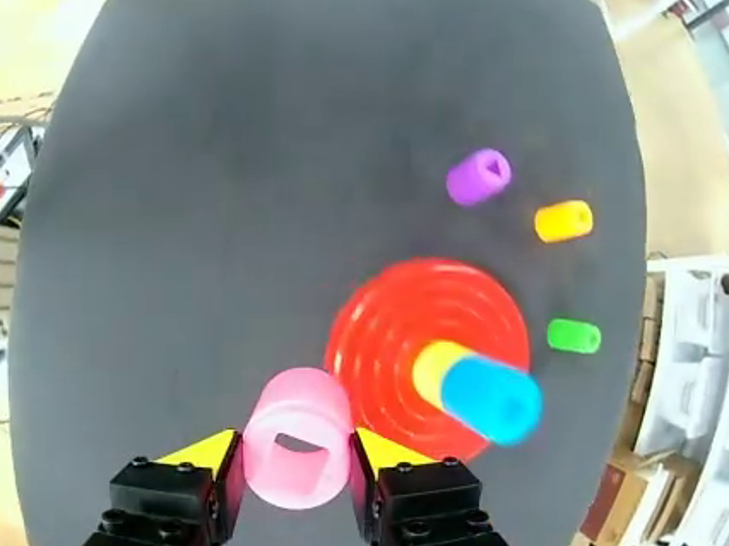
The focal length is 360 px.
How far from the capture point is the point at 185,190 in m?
0.258

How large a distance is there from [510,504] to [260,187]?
0.377 metres

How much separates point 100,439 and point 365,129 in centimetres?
35.9

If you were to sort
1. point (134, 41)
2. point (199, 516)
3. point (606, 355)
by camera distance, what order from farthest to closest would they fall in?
point (606, 355)
point (134, 41)
point (199, 516)

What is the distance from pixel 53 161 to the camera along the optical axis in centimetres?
23.4

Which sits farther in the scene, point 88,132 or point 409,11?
point 409,11

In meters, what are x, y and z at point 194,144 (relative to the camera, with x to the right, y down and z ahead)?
(-0.135, -0.109, 0.261)

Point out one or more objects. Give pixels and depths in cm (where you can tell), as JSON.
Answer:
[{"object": "blue cylinder", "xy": [491, 397], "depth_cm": 17.5}, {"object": "yellow cylinder", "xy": [435, 368], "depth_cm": 23.3}, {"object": "pink cylinder", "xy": [296, 440]}]

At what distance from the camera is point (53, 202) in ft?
0.769

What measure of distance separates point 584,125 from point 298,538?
50.6cm

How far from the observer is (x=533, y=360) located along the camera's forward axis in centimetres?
30.2

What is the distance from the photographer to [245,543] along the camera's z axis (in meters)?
0.248

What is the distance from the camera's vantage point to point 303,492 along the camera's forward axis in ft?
0.346

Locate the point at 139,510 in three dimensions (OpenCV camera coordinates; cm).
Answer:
(-5.2, 5.6, 5.9)

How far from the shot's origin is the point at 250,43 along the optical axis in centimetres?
27.3

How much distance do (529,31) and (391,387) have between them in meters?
0.416

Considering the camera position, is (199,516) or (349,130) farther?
(349,130)

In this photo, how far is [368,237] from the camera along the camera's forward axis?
280 mm
